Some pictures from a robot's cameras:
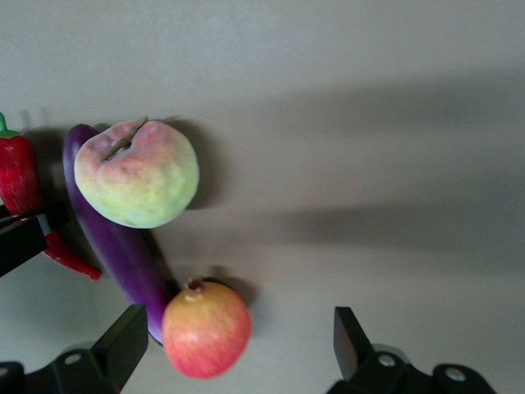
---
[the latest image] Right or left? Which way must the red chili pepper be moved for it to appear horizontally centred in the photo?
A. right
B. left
A
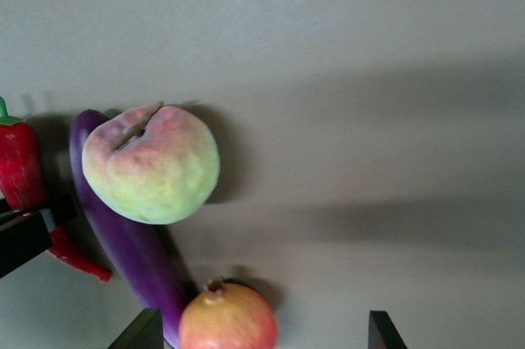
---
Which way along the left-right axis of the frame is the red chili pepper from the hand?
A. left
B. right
A
